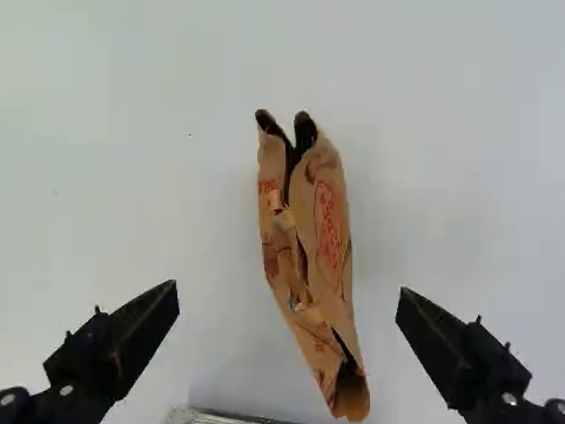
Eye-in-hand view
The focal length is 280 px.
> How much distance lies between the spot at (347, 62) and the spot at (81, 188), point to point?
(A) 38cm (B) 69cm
B
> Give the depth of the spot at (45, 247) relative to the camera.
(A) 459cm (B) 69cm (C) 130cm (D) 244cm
B
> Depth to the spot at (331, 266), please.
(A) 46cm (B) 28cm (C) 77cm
A
